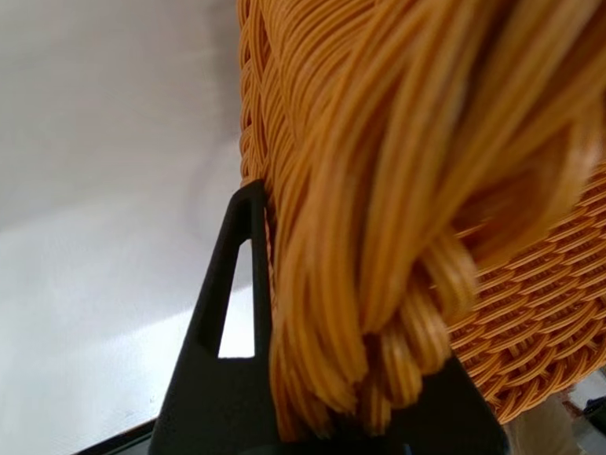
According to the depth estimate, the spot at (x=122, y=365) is 25.7 cm from the camera.
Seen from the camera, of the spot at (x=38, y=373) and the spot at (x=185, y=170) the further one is the spot at (x=38, y=373).
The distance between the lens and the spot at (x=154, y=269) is 21.6 cm.
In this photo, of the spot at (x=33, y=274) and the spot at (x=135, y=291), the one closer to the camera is the spot at (x=33, y=274).
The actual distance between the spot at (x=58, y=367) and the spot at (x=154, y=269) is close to 7.3 cm.
